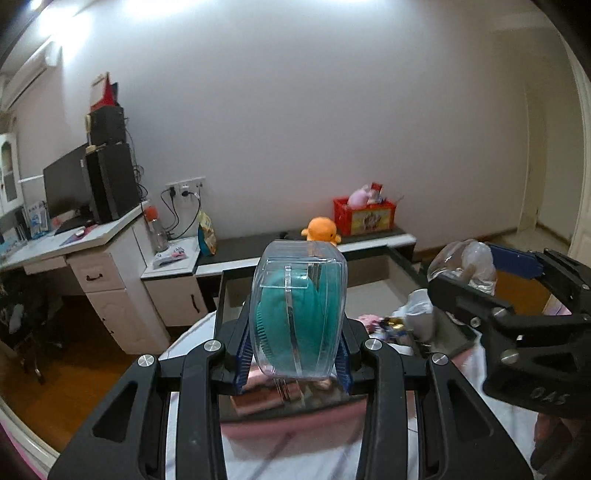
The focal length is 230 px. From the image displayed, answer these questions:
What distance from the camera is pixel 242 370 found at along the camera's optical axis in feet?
0.236

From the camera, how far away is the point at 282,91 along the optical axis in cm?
103.3

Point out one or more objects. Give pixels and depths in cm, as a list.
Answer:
- white desk (100,259): 70.3 cm
- pink tray (296,421): 14.9 cm

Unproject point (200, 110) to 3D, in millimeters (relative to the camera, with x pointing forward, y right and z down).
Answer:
(1003, -481, -708)

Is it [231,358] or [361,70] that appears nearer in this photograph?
[231,358]

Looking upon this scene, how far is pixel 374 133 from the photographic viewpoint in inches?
47.56

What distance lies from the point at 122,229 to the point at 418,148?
1.819m

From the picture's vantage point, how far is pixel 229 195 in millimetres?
1232

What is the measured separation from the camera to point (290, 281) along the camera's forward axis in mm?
76

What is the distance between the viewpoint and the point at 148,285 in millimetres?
956

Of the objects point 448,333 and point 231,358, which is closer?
point 231,358

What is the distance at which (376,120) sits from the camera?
117.5 cm

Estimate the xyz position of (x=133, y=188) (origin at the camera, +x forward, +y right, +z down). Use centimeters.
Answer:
(100.2, -85.1, -29.7)

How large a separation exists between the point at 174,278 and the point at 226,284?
0.780 meters

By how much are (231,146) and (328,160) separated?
1.806ft

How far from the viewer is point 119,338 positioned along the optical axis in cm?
89.2

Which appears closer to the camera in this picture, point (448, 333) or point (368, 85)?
point (448, 333)

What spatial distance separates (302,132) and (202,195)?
0.658 metres
